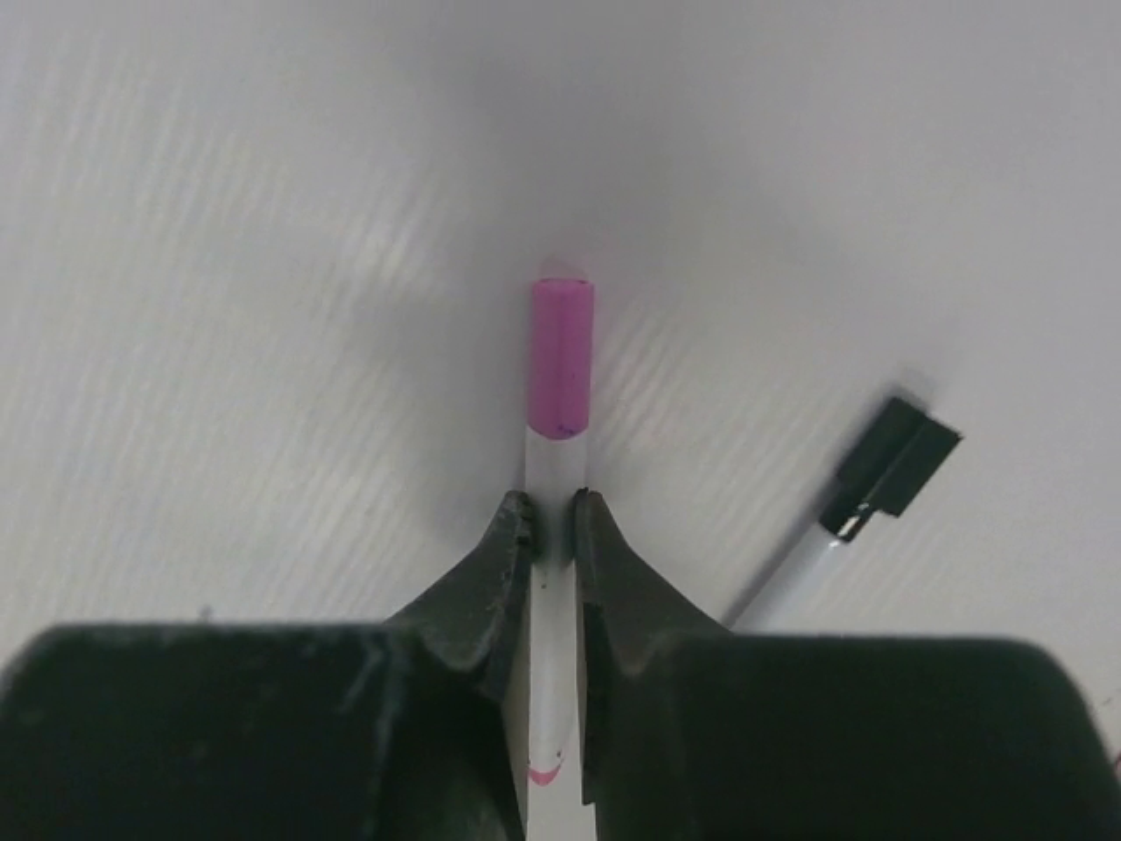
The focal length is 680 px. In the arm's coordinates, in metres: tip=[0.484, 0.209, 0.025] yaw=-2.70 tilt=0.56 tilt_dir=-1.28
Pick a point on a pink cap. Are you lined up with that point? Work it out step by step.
Pink cap: pixel (563, 298)
Spot straight below the gripper: (556, 502)
Offset right in the image ~ 0.001 m
Offset up in the image ~ 0.046 m
Image right, in the arm's axes = (cos(yaw), sin(yaw)) = (cos(-2.70), sin(-2.70)) = (-0.904, -0.427)
Image up, in the arm's axes = (-sin(yaw), cos(yaw)) = (0.427, -0.904)
Move = offset right * image right + offset up * image up = 0.001 * (-0.904, -0.427) + 0.046 * (0.427, -0.904) = (0.019, -0.042) m
New position = tip + move = (0.484, 0.209) + (0.019, -0.042) = (0.503, 0.167) m
Distance to move = sqrt(0.019**2 + (-0.042)**2) = 0.046 m
Lined up (within 0.02 m)? 0.046 >= 0.02, so no
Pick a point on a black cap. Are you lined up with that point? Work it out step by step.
Black cap: pixel (904, 445)
Spot straight below the gripper: (556, 502)
Offset right in the image ~ 0.073 m
Offset up in the image ~ 0.014 m
Image right, in the arm's axes = (cos(yaw), sin(yaw)) = (cos(-2.70), sin(-2.70)) = (-0.904, -0.427)
Image up, in the arm's axes = (-sin(yaw), cos(yaw)) = (0.427, -0.904)
Move = offset right * image right + offset up * image up = 0.073 * (-0.904, -0.427) + 0.014 * (0.427, -0.904) = (-0.060, -0.044) m
New position = tip + move = (0.484, 0.209) + (-0.060, -0.044) = (0.424, 0.165) m
Distance to move = sqrt((-0.060)**2 + (-0.044)**2) = 0.074 m
Lined up (within 0.02 m)? 0.074 >= 0.02, so no
